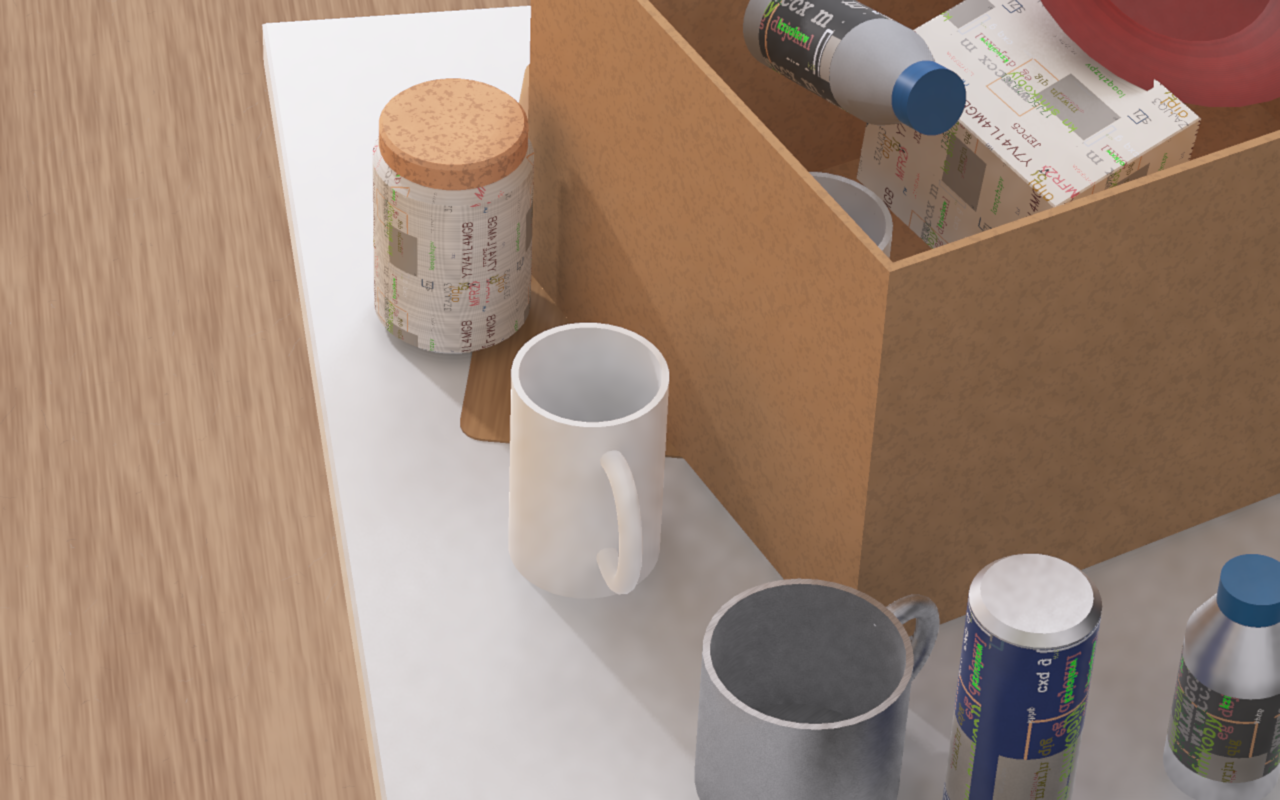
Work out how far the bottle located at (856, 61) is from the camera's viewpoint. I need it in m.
1.72 metres
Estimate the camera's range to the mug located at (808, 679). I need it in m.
1.69 metres
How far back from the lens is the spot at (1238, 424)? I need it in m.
1.77 metres
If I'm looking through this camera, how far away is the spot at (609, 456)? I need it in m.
1.69 metres
